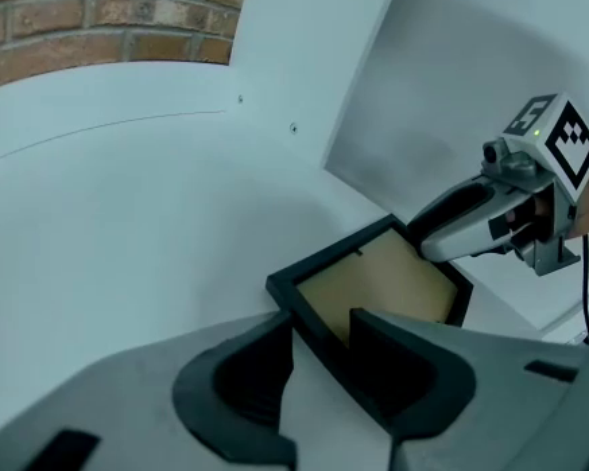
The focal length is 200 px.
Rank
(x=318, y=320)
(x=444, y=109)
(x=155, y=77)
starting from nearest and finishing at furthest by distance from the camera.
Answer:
(x=318, y=320)
(x=155, y=77)
(x=444, y=109)

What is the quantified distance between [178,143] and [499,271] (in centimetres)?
67.8

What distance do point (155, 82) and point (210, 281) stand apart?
0.960ft

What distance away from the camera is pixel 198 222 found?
156mm

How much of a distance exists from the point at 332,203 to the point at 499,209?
0.156 metres

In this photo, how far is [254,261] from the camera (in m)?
0.147

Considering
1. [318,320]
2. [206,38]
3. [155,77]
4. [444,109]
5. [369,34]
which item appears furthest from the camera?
[444,109]

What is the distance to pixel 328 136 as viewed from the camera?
0.225 metres

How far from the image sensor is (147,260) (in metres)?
0.124

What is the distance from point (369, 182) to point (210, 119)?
1.401 ft

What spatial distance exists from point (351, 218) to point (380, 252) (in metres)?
0.053

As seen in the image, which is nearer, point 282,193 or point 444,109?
point 282,193

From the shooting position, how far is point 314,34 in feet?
0.565

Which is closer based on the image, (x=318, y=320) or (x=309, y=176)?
(x=318, y=320)

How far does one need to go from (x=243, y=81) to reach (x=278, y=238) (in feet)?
0.911

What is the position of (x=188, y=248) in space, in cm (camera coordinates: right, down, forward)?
(-7.5, 1.0, 13.9)

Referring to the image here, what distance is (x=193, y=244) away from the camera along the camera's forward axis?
0.142m

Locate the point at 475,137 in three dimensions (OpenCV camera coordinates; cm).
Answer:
(39.1, -20.8, 30.8)

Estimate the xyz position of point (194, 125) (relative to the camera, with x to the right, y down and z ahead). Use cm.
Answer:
(-14.6, -15.2, 25.5)

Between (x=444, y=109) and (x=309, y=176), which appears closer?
(x=309, y=176)

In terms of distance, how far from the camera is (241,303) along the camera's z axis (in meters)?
0.125

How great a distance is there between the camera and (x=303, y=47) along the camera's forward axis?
0.189 metres

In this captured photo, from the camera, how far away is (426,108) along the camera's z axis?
350 millimetres
